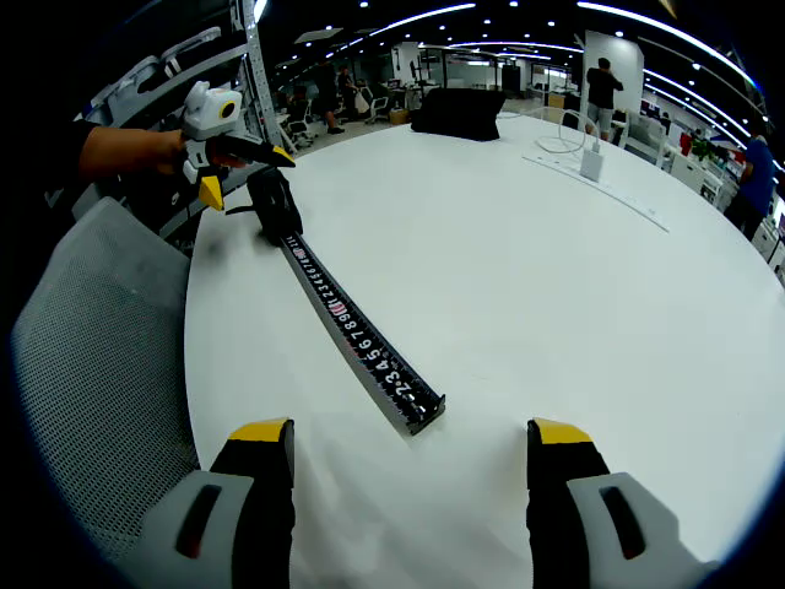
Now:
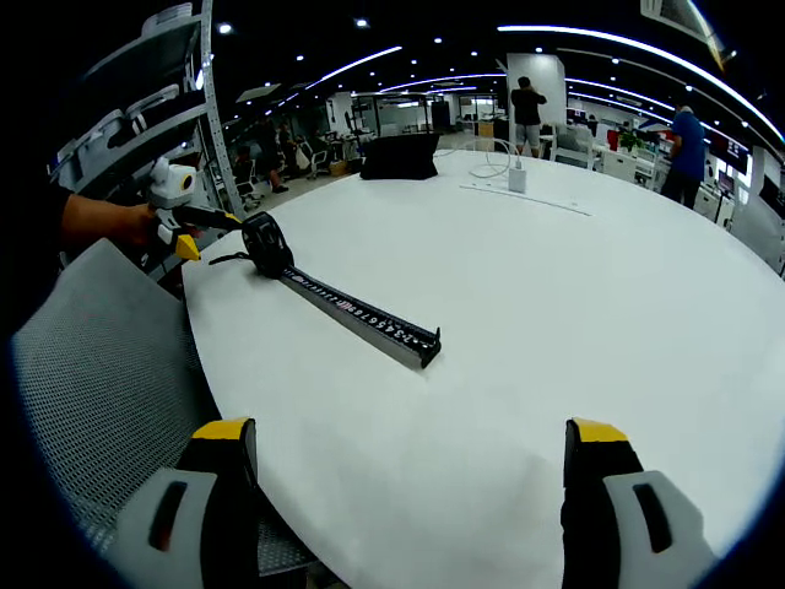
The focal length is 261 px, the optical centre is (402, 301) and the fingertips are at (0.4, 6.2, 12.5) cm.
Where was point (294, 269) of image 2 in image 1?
[299, 238]
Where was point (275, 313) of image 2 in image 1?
[265, 294]
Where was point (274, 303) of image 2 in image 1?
[270, 278]
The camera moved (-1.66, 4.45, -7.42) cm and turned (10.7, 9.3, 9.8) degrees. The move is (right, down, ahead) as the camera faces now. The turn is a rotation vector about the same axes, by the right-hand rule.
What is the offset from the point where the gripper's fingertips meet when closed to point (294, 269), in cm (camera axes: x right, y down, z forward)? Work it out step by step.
In image 1: (299, 238)
Lens distortion: small
With the camera's turn undone = (299, 238) rotated by (-10.7, -9.3, -9.8) degrees = (243, 308)
Shift in x = 243 − 294 = -51 px
Pixels from centre = 243 − 402 = -159 px
Depth = (focal length × move right − pixels from centre × move ahead) ÷ shift = (261 × (-1.66) − (-159) × (-7.42)) ÷ (-51) = (-433.26 − 1179.78) ÷ (-51) = -1613.04 ÷ (-51) = 31.6 cm
Right of the camera ≈ -13.9 cm
Down from the camera ≈ -4.2 cm
From the fingertips = (right, down, depth) − fingertips = (-13.9, -4.2, 31.6) − (0.4, 6.2, 12.5) = (-14.3, -10.4, 19.1) cm
Between the fingers? no
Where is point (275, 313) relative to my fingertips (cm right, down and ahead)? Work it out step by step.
In image 1: (265, 294)
Lens distortion: small
With the camera's turn undone = (265, 294) rotated by (-10.7, -9.3, -9.8) degrees = (207, 376)
Shift in x = 207 − 275 = -68 px
Pixels from centre = 207 − 402 = -195 px
Depth = (focal length × move right − pixels from centre × move ahead) ÷ shift = (261 × (-1.66) − (-195) × (-7.42)) ÷ (-68) = (-433.26 − 1446.9) ÷ (-68) = -1880.16 ÷ (-68) = 27.6 cm
Right of the camera ≈ -14.7 cm
Down from the camera ≈ 1.4 cm
From the fingertips = (right, down, depth) − fingertips = (-14.7, 1.4, 27.6) − (0.4, 6.2, 12.5) = (-15.1, -4.8, 15.1) cm
Between the fingers? no
